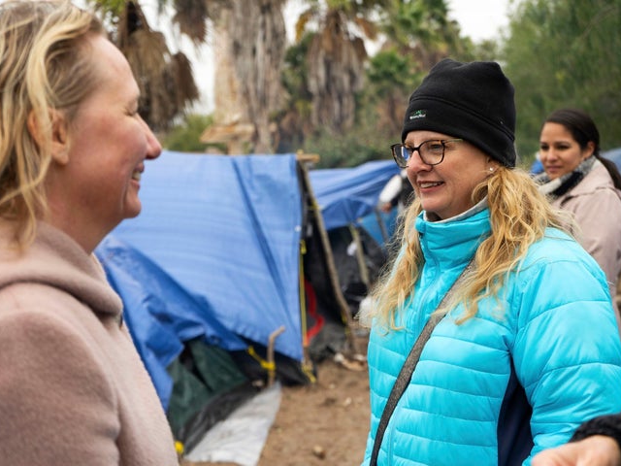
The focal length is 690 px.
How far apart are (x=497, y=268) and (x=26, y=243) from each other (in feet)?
3.67

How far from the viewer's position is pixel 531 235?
1734 millimetres

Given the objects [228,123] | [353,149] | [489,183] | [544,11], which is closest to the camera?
[489,183]

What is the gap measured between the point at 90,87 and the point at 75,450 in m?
0.55

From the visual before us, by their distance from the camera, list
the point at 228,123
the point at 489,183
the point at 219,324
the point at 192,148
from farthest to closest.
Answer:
the point at 192,148, the point at 228,123, the point at 219,324, the point at 489,183

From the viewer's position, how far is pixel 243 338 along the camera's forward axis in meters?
6.16

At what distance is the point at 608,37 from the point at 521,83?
1062 cm

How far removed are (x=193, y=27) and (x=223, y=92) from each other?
166cm

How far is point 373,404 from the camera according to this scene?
195 centimetres

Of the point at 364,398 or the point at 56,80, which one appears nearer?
the point at 56,80

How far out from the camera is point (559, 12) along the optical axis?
6985mm

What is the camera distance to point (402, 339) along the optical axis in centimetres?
189

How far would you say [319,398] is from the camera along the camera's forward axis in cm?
663

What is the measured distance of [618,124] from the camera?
1059 cm

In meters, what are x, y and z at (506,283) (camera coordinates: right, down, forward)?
(0.48, 0.12, 1.68)

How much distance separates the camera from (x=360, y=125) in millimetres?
27013

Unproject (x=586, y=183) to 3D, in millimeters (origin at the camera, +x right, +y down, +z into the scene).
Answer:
(1305, -232, 3254)

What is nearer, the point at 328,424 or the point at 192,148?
the point at 328,424

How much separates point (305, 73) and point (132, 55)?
1366 centimetres

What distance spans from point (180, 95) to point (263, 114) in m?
2.83

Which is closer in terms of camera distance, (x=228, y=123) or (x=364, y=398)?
(x=364, y=398)

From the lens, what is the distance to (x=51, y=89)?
3.40 ft

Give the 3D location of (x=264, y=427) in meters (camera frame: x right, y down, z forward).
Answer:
(-0.39, 1.65, 5.84)
